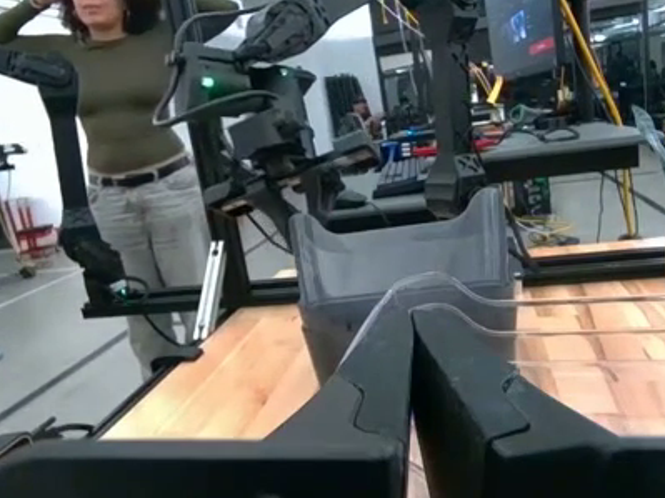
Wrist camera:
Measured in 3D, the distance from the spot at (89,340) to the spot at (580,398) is 322 cm.
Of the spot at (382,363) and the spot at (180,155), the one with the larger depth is the spot at (180,155).
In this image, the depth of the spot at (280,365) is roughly 62 cm.
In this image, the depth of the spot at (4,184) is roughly 408 cm.
